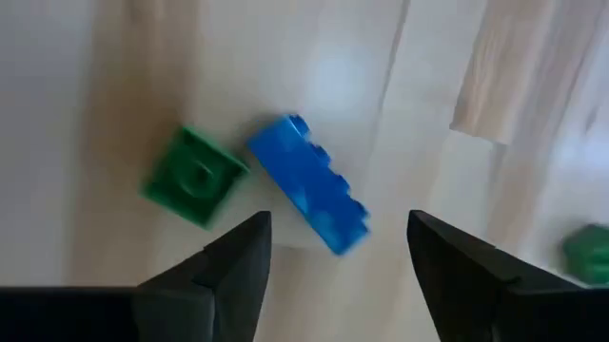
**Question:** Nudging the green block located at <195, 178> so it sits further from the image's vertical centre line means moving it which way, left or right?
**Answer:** Left

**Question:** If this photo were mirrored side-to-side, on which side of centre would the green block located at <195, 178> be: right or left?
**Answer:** Right

